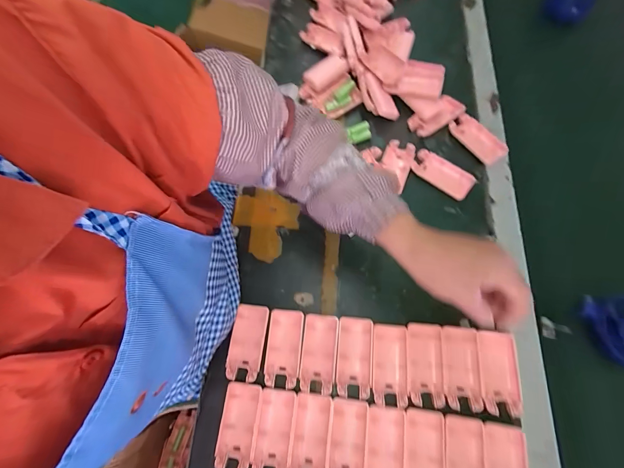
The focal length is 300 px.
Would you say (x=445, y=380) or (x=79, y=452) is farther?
(x=445, y=380)

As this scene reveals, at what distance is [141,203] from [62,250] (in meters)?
0.051

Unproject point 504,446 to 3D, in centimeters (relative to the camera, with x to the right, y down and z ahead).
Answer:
(22.4, 24.7, 34.4)

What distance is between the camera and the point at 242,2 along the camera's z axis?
1.137m

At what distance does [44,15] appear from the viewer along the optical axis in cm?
13.8

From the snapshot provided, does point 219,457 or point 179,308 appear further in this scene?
point 219,457

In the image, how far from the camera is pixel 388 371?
381mm

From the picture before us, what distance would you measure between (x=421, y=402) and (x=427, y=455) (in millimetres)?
56

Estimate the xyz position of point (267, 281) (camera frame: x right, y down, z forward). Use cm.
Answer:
(-9.2, 9.8, 60.7)

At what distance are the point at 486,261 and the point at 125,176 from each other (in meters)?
0.280

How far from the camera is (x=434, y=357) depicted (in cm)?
38.7

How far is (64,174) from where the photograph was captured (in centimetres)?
15.6

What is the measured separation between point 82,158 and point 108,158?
0.012 m

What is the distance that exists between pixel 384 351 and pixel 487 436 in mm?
146

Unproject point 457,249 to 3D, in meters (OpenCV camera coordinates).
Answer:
(0.129, 0.014, 0.263)

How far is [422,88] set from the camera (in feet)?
1.672

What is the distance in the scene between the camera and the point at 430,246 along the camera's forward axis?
268 millimetres

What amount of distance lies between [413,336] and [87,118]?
1.304 feet

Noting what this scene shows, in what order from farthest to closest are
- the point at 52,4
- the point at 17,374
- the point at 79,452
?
the point at 79,452 → the point at 17,374 → the point at 52,4

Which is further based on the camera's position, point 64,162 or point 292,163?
point 292,163

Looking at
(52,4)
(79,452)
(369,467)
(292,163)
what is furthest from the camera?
(369,467)

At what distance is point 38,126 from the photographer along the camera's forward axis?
0.466ft

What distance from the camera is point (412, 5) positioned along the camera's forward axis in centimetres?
62.1
